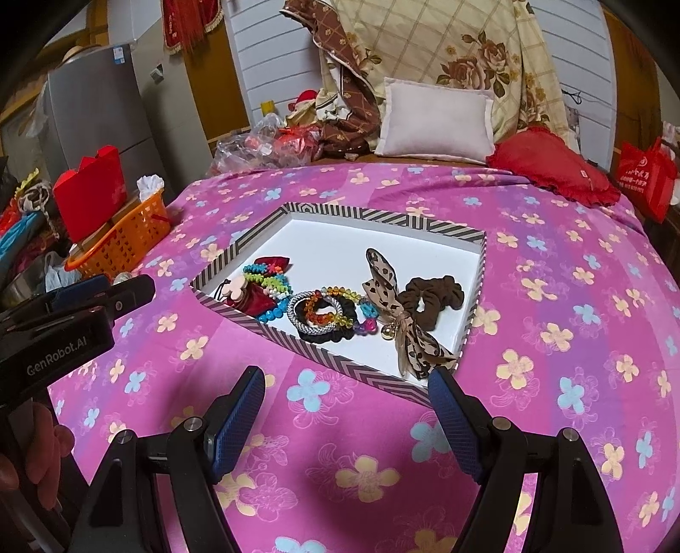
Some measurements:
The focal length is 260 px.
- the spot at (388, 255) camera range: 335 millimeters
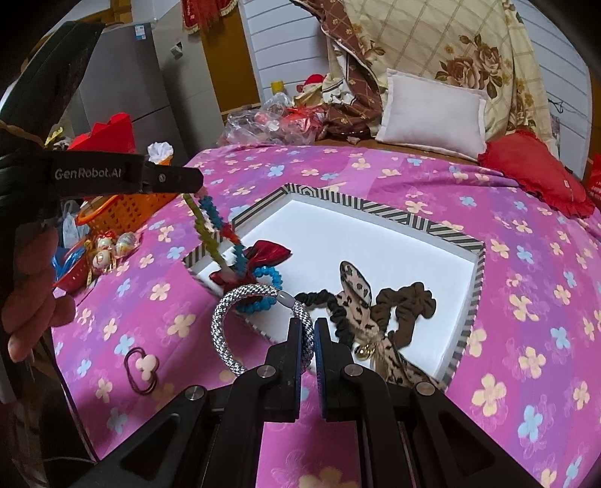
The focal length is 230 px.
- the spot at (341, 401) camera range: 64 millimeters
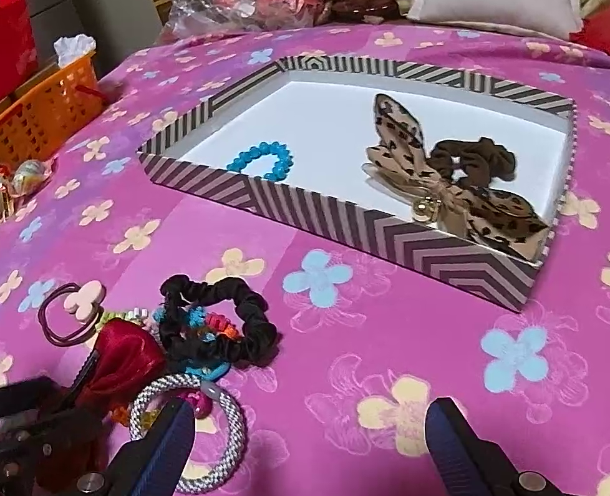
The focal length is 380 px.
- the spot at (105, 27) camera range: 1401 millimeters
